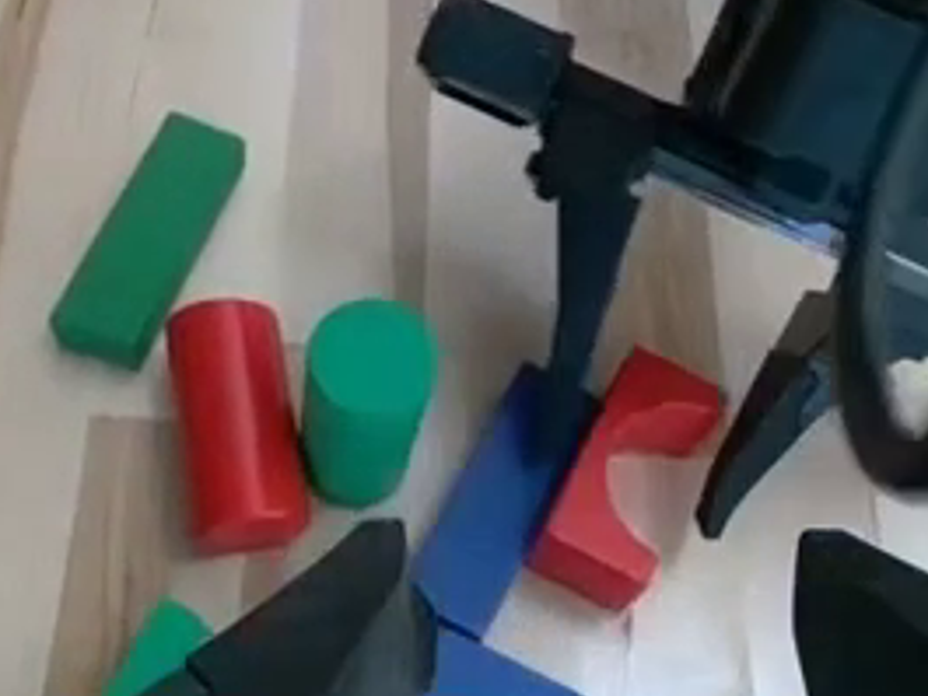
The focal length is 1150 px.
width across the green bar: 0.027 meters
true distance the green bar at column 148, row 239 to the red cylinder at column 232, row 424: 0.066 meters
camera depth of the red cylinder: 0.276 meters
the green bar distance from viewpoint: 0.308 meters
